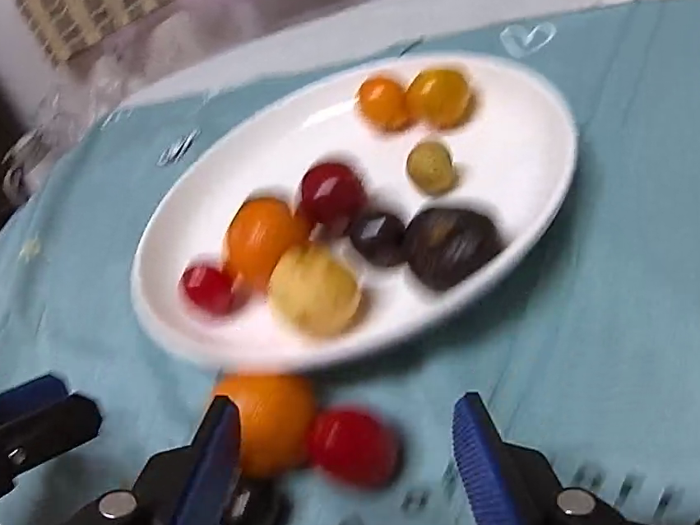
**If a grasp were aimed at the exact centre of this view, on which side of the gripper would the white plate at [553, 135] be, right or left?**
Right.

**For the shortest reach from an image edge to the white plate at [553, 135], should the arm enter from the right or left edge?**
Right.

